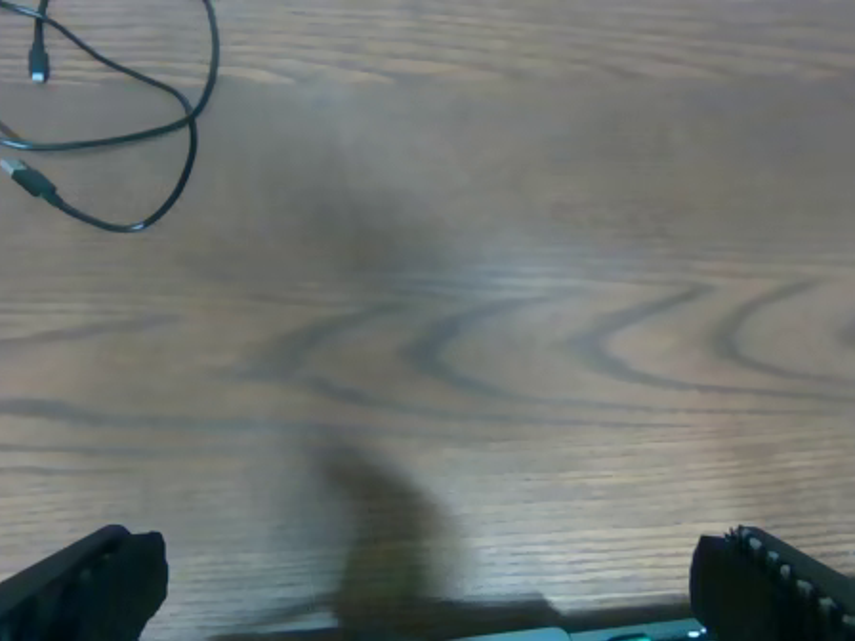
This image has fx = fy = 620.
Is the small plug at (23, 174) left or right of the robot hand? Left.
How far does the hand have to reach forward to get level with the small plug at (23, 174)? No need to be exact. 35cm.
